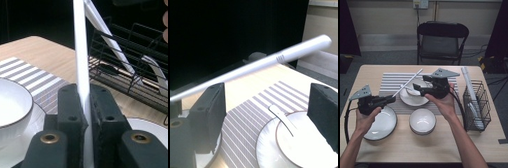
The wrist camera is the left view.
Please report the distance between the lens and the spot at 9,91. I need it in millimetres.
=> That's 323 mm.
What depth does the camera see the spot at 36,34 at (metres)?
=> Roughly 1.482 m.
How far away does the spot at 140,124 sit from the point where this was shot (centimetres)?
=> Maybe 27.6 cm.
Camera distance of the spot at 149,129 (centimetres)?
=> It's 27.6 cm away.
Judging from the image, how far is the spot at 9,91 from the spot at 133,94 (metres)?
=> It's about 0.276 m.
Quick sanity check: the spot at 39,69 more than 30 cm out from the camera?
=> yes
